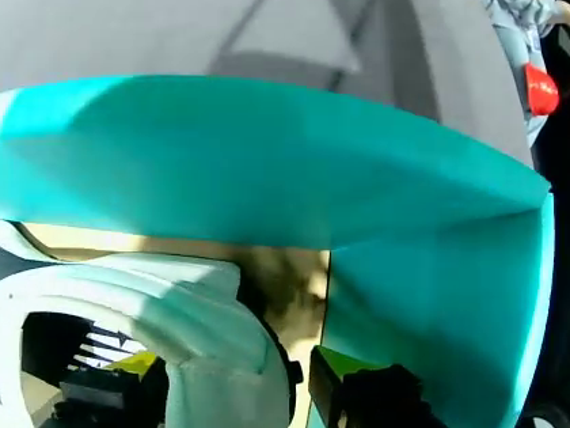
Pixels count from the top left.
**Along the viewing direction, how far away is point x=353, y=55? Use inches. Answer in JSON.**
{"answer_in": 7.9}

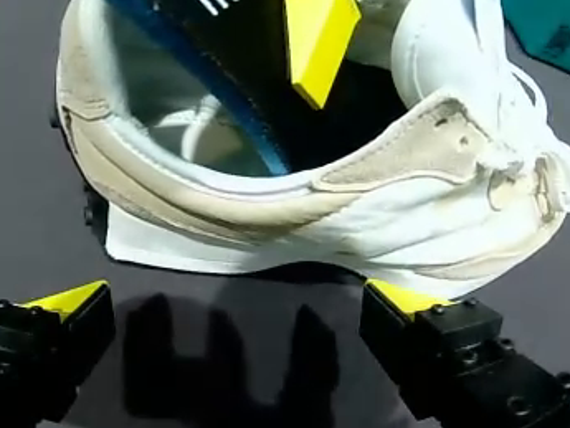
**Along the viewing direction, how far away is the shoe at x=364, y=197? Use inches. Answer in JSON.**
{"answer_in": 3.8}

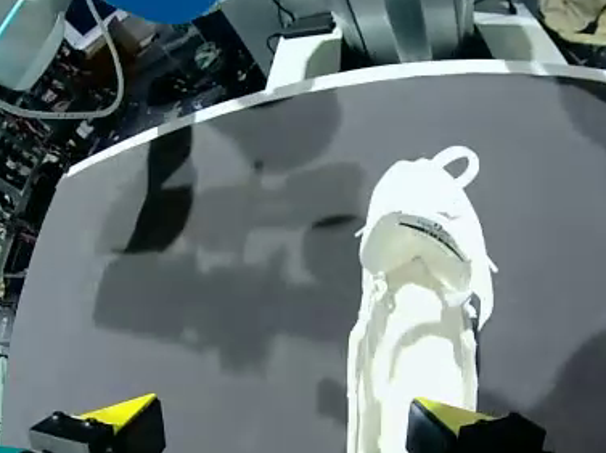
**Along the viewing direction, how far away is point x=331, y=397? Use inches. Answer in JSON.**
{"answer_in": 10.6}

